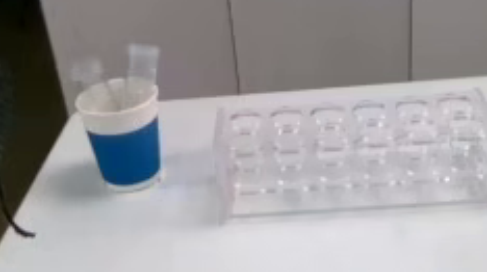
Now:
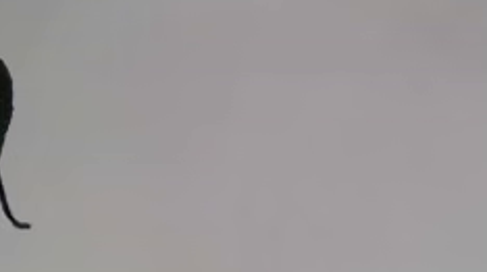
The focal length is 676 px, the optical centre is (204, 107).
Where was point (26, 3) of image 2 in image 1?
[149, 253]
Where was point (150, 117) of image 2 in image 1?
out of view
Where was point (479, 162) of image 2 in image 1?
out of view
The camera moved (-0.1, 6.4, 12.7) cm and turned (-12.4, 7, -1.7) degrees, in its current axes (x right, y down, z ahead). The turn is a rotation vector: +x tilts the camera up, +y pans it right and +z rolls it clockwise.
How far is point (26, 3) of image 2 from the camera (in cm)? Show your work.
In image 1: (149, 253)
Lens distortion: small
Without the rotation = (149, 253) rotated by (12.4, -7, 1.7) degrees = (64, 103)
Disparity in y = 103 - 3 = 100 px
Pixels from centre = 103 - 107 = -4 px
Depth = (focal length * move down - pixels from centre * move ahead) / disparity = (676 * 6.4 - (-4) * 12.7) / 100 = (4326.4 - (-50.8)) / 100 = 4377.2 / 100 = 43.8 cm
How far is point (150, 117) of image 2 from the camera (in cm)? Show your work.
In image 1: out of view, so can't triangulate
Estimated depth ~ 34.8 cm
